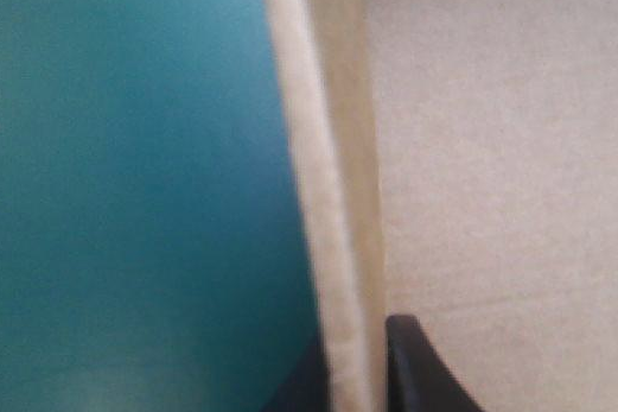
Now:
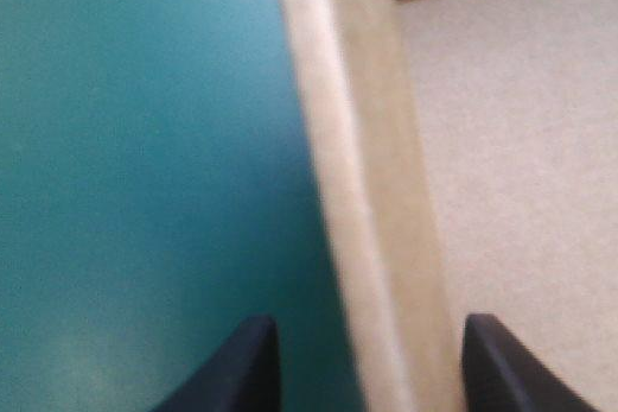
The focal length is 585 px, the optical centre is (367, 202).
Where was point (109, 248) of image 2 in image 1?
[92, 207]
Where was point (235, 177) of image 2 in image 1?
[195, 143]
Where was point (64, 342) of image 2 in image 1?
[57, 288]
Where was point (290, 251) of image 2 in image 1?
[243, 203]
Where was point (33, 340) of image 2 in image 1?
[31, 287]
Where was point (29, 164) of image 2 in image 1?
[25, 139]
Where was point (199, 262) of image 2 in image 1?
[168, 216]
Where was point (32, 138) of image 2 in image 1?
[28, 117]
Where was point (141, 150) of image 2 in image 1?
[117, 123]
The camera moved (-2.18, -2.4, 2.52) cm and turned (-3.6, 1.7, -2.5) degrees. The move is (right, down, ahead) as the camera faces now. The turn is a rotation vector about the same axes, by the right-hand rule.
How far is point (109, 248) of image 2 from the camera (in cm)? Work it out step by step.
In image 1: (92, 207)
Lens distortion: small
With the camera's turn undone = (92, 207) rotated by (3.6, -1.7, 2.5) degrees = (71, 157)
Shift in y = 157 − 248 = -91 px
Pixels from centre = 157 − 202 = -45 px
Depth = (focal length × move down − pixels from centre × move ahead) / shift = (585 × (-2.4) − (-45) × 2.52) / (-91) = (-1404 − (-113.4)) / (-91) = -1290.6 / (-91) = 14.2 cm
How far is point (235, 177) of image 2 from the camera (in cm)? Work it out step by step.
In image 1: (195, 143)
Lens distortion: small
With the camera's turn undone = (195, 143) rotated by (3.6, -1.7, 2.5) degrees = (178, 97)
Shift in y = 97 − 177 = -80 px
Pixels from centre = 97 − 202 = -105 px
Depth = (focal length × move down − pixels from centre × move ahead) / shift = (585 × (-2.4) − (-105) × 2.52) / (-80) = (-1404 − (-264.6)) / (-80) = -1139.4 / (-80) = 14.2 cm
